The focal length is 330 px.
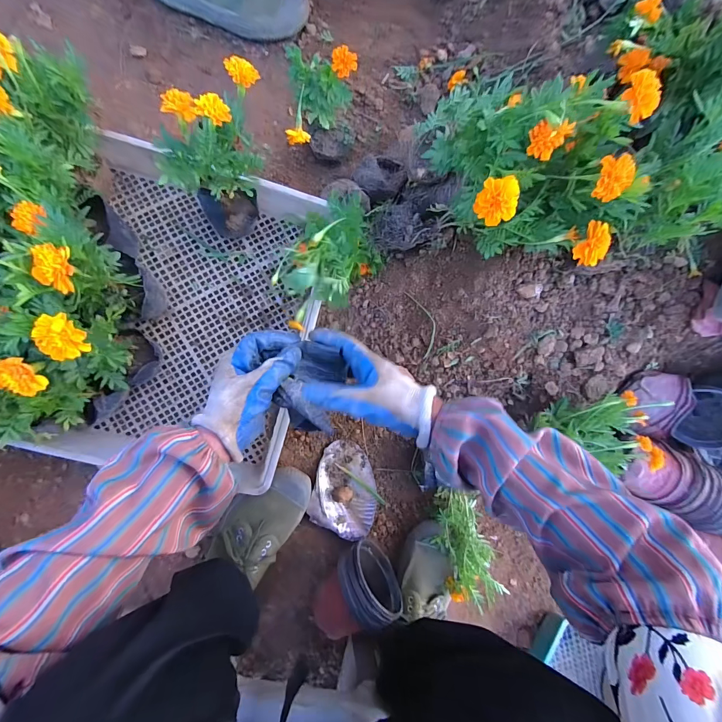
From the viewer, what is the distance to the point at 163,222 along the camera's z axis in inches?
19.18

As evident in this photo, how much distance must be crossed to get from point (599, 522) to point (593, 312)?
35.0cm

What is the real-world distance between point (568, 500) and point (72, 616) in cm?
38.3

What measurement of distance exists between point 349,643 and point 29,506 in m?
0.50

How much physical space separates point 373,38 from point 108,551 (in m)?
0.77

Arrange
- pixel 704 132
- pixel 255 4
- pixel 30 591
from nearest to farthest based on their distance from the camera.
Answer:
1. pixel 30 591
2. pixel 704 132
3. pixel 255 4

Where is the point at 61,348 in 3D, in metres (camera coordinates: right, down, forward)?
(-0.252, -0.011, 0.278)

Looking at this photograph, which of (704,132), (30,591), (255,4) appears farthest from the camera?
(255,4)

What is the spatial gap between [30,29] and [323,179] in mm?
459

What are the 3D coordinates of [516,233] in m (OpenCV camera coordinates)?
(0.178, -0.146, 0.379)

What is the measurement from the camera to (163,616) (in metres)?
0.24

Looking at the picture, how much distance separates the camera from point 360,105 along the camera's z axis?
541 millimetres

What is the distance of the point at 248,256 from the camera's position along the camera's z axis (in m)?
0.50

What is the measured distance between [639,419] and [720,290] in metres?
0.20

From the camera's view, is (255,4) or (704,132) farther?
(255,4)

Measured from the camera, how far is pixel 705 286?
0.47m

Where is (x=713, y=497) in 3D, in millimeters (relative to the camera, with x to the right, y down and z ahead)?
(529, 205, 497)

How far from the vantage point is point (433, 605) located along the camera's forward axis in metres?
0.48

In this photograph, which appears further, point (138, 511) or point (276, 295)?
point (276, 295)

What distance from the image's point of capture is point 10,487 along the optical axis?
45.1 cm

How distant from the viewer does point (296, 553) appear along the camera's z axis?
0.51 metres

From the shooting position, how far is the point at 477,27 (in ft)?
1.76

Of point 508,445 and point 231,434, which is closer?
point 508,445
